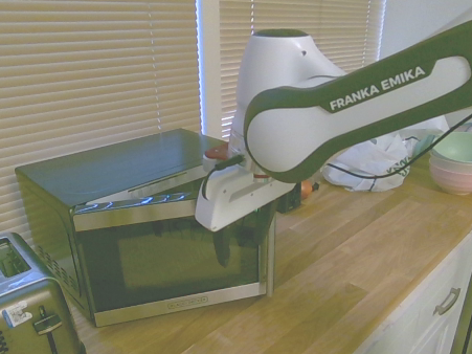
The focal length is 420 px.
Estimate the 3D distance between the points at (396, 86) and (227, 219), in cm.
30.2
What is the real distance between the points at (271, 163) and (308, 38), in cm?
17.7
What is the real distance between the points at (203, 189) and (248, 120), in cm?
14.0
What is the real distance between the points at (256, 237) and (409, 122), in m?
0.401
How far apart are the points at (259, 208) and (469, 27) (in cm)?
42.5
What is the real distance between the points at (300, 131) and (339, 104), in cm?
4.4
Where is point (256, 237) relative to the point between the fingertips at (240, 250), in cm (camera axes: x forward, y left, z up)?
2.2, -2.9, 2.1
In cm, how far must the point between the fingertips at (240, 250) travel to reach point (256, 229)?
4.7
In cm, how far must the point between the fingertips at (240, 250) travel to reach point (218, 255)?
5.2
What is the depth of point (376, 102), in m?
0.357
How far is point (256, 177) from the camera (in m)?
0.578
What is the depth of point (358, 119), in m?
0.370
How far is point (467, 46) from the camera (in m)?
0.314
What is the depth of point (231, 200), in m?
0.565
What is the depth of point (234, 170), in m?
0.562
